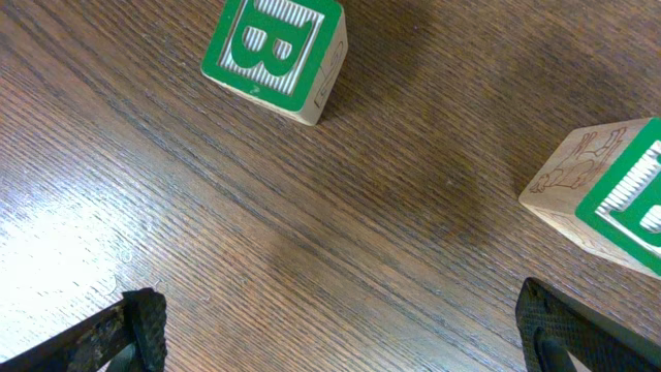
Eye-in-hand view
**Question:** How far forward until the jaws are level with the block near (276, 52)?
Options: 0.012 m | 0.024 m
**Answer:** 0.024 m

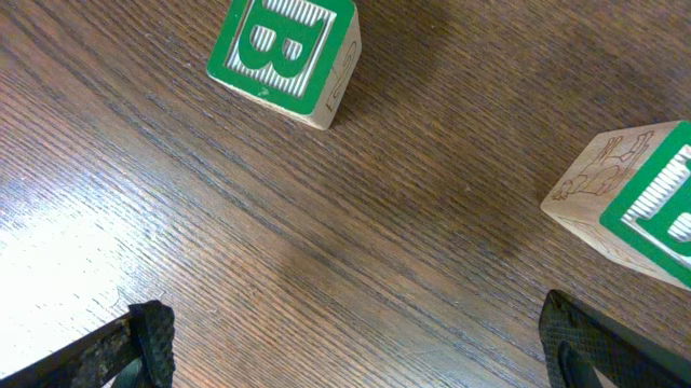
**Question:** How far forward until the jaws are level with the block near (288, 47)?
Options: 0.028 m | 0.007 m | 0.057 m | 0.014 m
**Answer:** 0.028 m

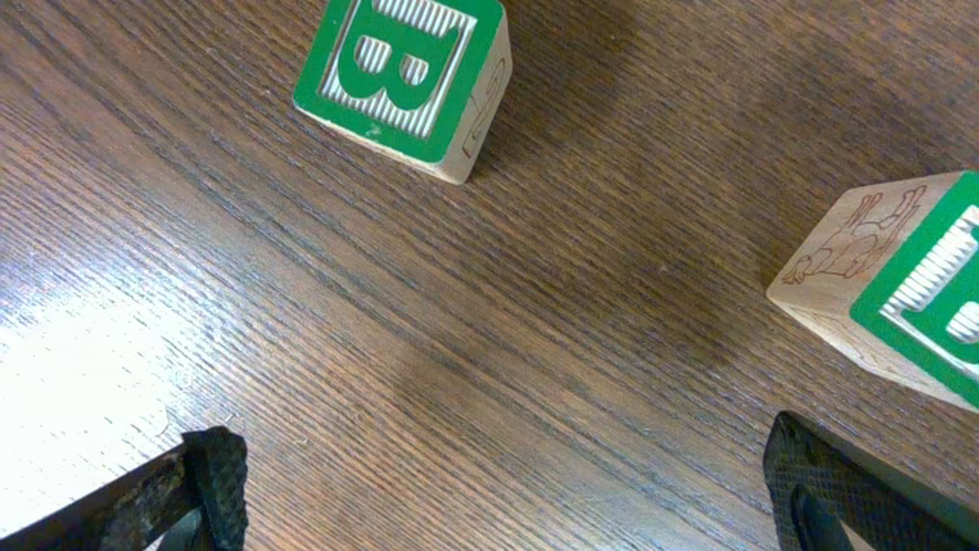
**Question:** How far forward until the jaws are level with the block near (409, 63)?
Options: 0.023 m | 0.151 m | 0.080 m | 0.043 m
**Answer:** 0.023 m

